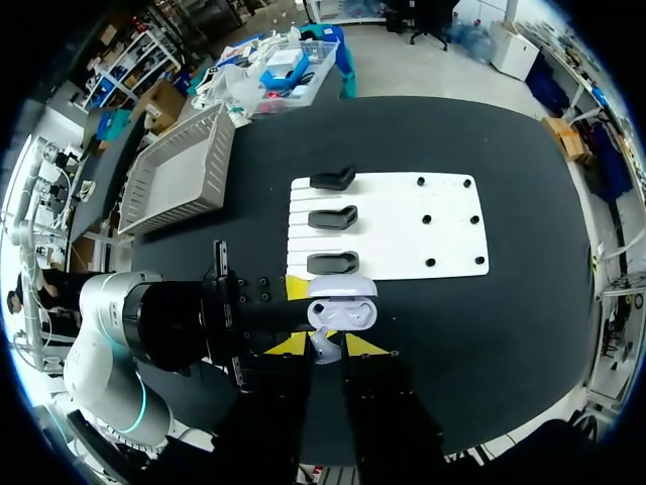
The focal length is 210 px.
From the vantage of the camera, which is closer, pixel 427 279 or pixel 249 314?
pixel 249 314

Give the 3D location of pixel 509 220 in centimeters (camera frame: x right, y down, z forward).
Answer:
(30.3, -5.5, 25.7)

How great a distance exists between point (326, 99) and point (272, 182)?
0.481 meters

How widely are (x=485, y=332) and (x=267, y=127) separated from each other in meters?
0.545

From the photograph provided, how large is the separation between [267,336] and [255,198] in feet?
0.857

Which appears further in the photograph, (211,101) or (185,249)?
(211,101)

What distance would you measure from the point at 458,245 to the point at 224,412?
509mm

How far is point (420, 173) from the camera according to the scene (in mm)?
291

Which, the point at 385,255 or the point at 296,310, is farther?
the point at 385,255

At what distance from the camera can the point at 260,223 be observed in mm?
337

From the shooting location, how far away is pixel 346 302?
14.7cm

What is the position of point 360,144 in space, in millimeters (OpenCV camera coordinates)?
(57, -186, 328)

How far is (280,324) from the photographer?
0.159 metres

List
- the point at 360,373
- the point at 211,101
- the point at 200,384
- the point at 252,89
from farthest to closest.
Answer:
the point at 211,101 > the point at 252,89 > the point at 200,384 > the point at 360,373

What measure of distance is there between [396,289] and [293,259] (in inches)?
6.04

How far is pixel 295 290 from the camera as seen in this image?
158 mm

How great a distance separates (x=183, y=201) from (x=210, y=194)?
50mm

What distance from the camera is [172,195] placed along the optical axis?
406 mm

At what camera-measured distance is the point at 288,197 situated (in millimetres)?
335

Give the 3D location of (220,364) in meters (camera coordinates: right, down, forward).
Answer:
(-0.096, 0.099, 0.156)

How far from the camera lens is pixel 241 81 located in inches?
25.61

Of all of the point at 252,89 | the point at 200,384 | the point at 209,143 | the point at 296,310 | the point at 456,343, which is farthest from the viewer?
the point at 252,89

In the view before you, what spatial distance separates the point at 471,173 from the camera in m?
0.282
